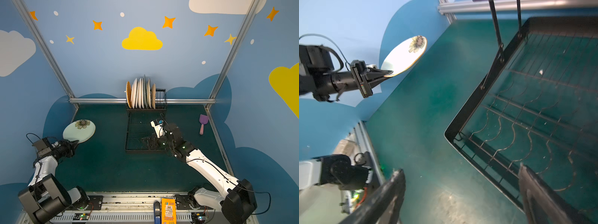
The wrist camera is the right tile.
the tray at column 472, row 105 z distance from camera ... 32.3 centimeters
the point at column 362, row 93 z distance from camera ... 40.1 centimeters
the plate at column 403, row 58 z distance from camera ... 46.8 centimeters
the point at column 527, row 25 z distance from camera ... 33.5 centimeters
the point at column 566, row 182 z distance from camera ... 21.5 centimeters
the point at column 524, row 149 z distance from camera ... 26.6 centimeters
